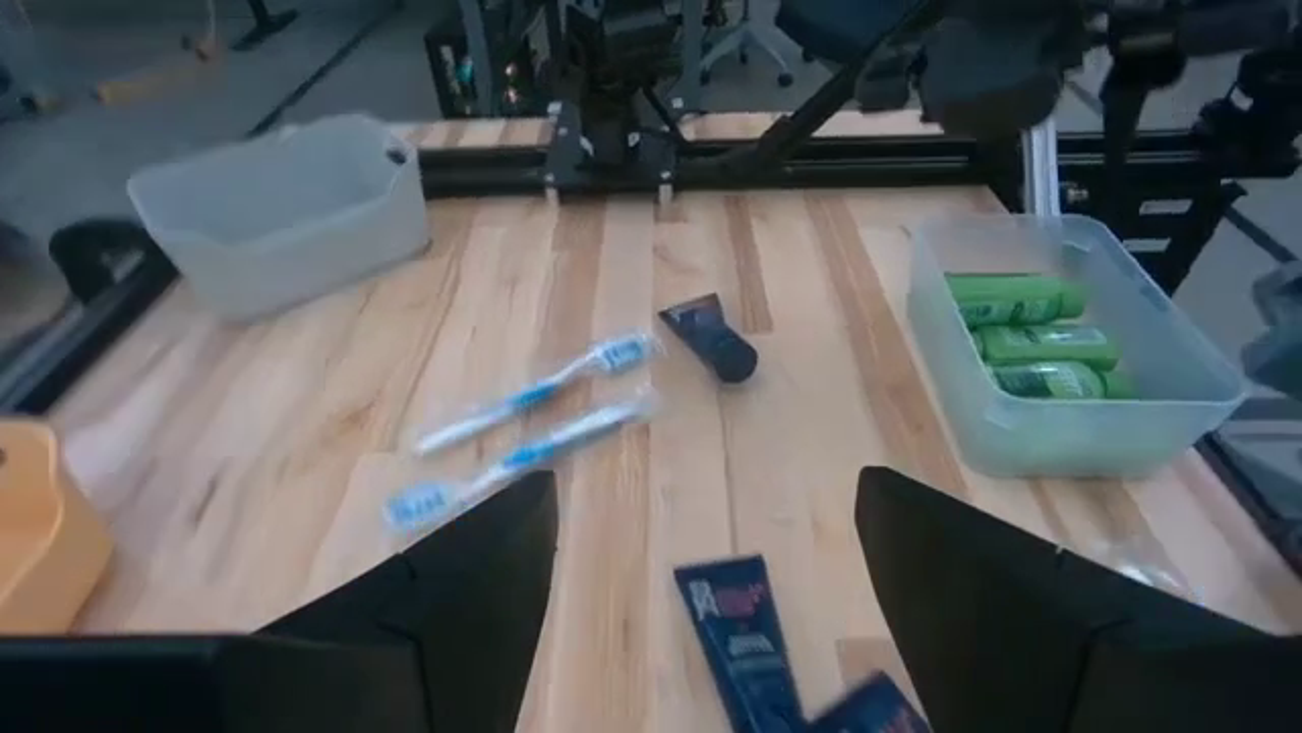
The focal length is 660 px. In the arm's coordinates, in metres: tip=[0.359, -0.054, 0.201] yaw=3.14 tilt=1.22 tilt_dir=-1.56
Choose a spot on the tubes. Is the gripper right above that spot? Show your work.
Tubes: at (737, 624)
Going straight down, the gripper lands: below the image
Error right in the image ≈ 0.021 m
Error up in the image ≈ 0.085 m
Image right, in the arm's axes = (cos(yaw), sin(yaw)) = (cos(3.14), sin(3.14)) = (-1.000, 0.002)
Image up, in the arm's axes = (-sin(yaw), cos(yaw)) = (-0.002, -1.000)
Move = error right × image right + error up × image up = 0.021 × (-1.000, 0.002) + 0.085 × (-0.002, -1.000) = (-0.021, -0.085) m
Target = tip + move = (0.359, -0.054) + (-0.021, -0.085) = (0.338, -0.139) m
Distance to move = √((-0.021)² + (-0.085)²) = 0.088 m
Lined up (within 0.02 m)? 0.088 ≥ 0.02, so no
